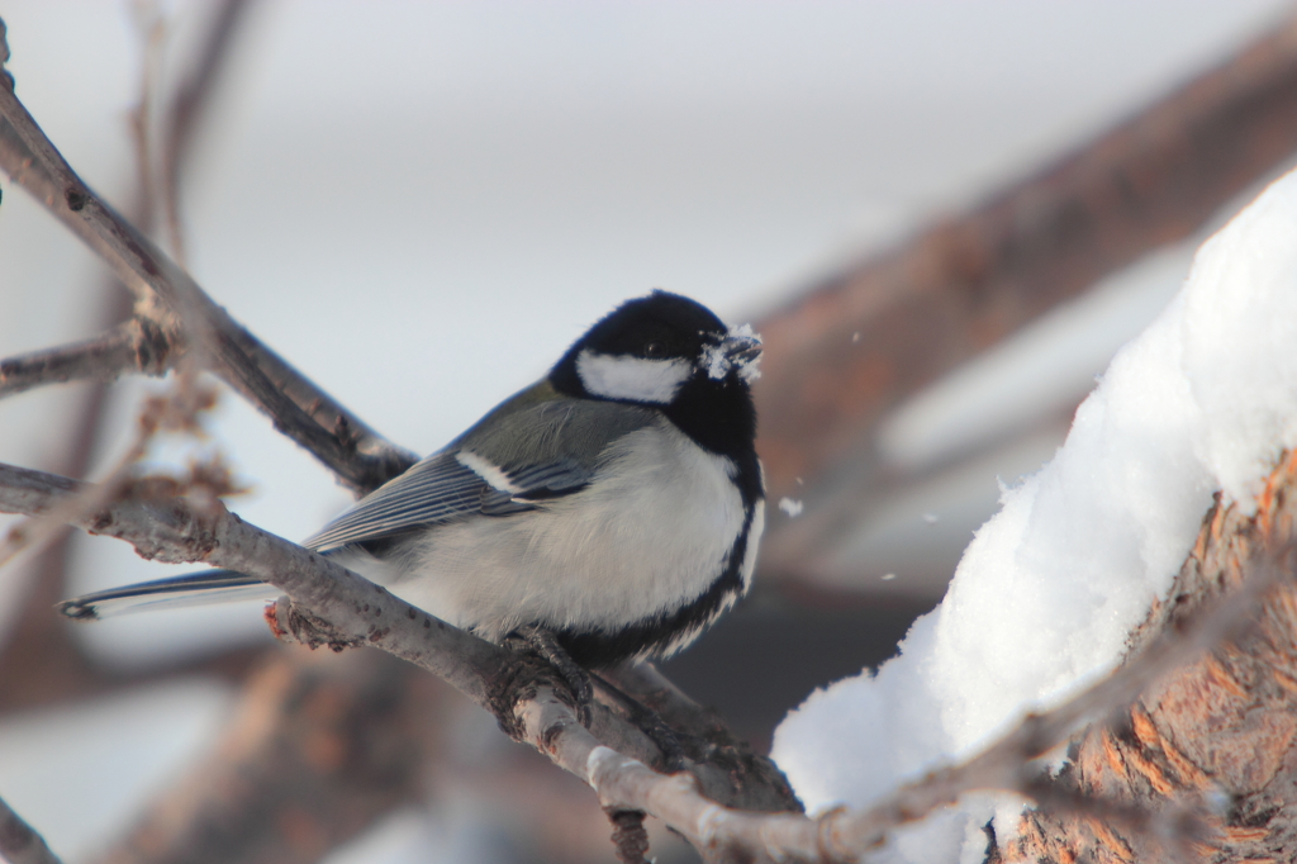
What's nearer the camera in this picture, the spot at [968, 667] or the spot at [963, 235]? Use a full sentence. From the camera's viewpoint, the closer of the spot at [968, 667] and the spot at [963, 235] is the spot at [968, 667].
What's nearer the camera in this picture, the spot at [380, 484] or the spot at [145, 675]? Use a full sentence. From the camera's viewpoint, the closer of the spot at [380, 484] and the spot at [145, 675] is the spot at [380, 484].
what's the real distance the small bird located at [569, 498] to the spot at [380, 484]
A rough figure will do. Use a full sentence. The distance from the small bird located at [569, 498] to the spot at [380, 484] is 37 millimeters.
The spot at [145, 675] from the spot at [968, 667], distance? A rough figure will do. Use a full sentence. From the spot at [145, 675] to the spot at [968, 667] it is 226 millimeters.
